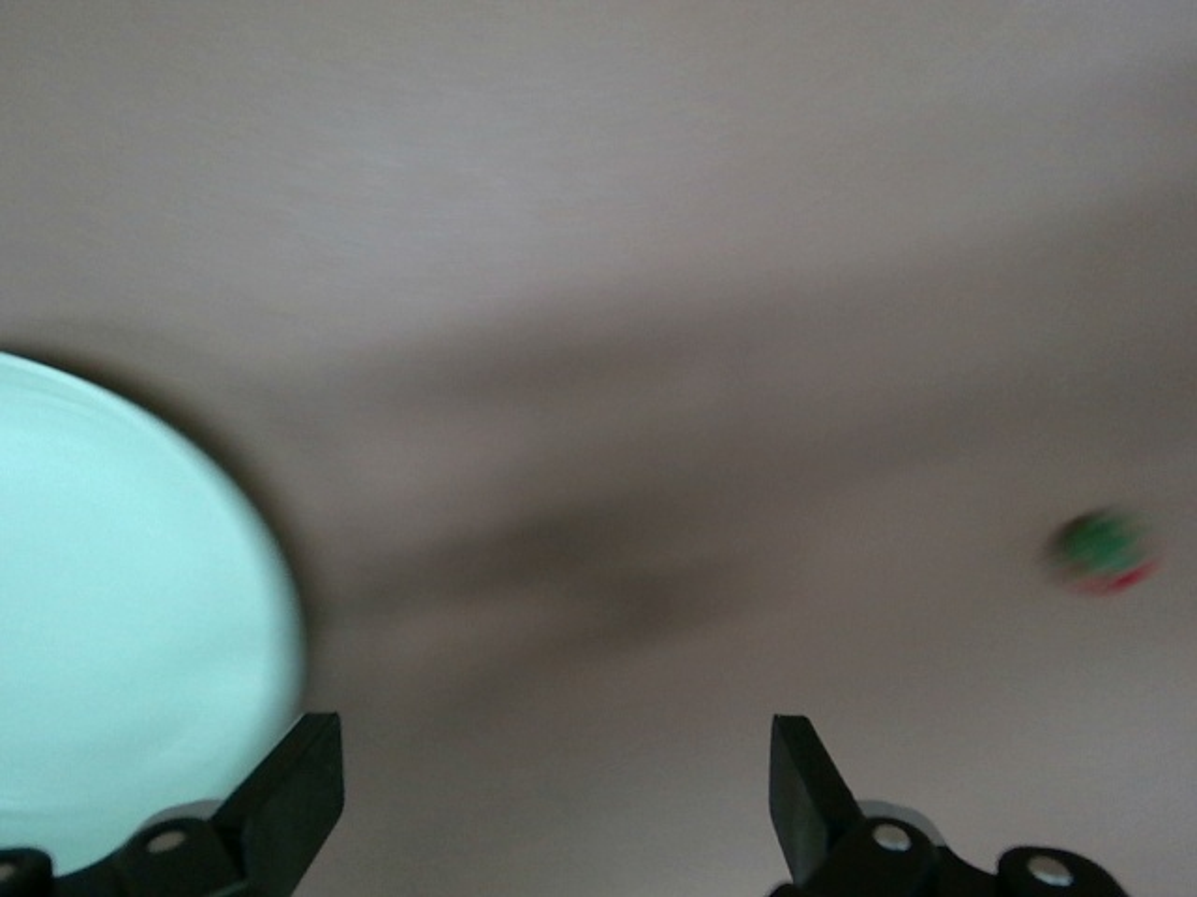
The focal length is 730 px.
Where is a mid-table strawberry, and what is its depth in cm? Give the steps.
Location: (1102, 546)
Edge pixels: (1051, 567), (1146, 537)
Span in the image = √((1146 - 1051)² + (567 - 537)²) = 100 px
Actual span ≈ 4.7 cm
Distance from the camera = focal length × actual span / span in the image = 730 × 4.7 / 100 = 34.3 cm
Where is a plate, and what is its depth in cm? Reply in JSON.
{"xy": [113, 619], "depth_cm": 26.4}
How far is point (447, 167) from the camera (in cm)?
25.0
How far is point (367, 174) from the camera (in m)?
0.25
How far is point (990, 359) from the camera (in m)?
0.29
